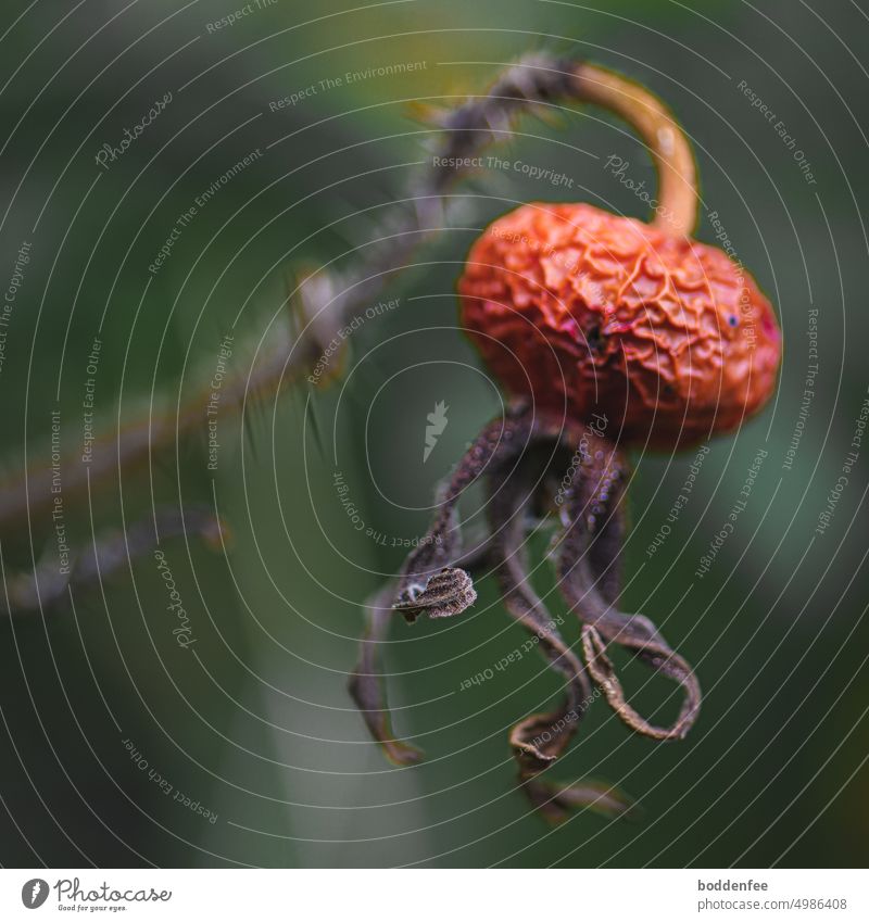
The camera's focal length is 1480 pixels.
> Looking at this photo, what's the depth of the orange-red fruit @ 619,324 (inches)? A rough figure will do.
4 in.
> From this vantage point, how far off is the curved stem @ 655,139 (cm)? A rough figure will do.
10 cm.
